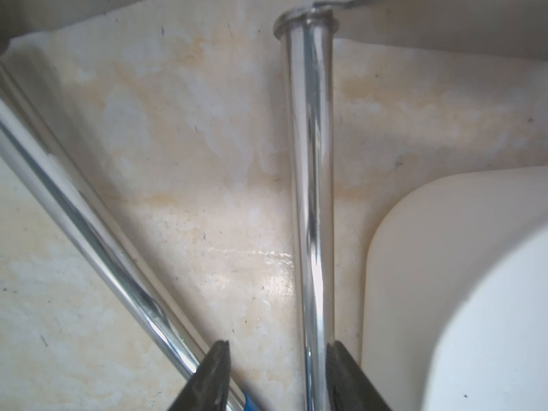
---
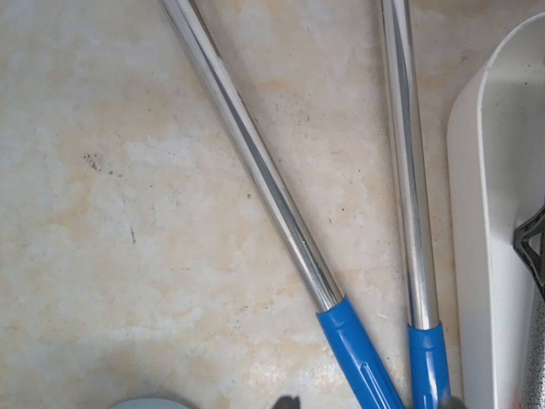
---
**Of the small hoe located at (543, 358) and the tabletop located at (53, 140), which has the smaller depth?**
The small hoe

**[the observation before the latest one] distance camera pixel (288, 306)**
Approximately 15.7 centimetres

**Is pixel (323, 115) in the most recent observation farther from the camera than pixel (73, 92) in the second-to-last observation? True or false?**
True

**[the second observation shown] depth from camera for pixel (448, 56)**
Approximately 24.0 centimetres

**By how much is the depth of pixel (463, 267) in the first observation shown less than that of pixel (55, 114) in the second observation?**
20.3 centimetres

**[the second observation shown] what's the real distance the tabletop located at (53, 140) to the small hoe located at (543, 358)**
Approximately 35.6 centimetres

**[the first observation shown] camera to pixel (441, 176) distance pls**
Approximately 13.7 centimetres

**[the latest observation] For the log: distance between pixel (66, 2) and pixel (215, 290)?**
Approximately 20.5 centimetres

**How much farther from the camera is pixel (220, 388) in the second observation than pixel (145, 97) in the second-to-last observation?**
15.8 centimetres

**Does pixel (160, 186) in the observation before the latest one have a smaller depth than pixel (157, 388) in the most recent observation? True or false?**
True

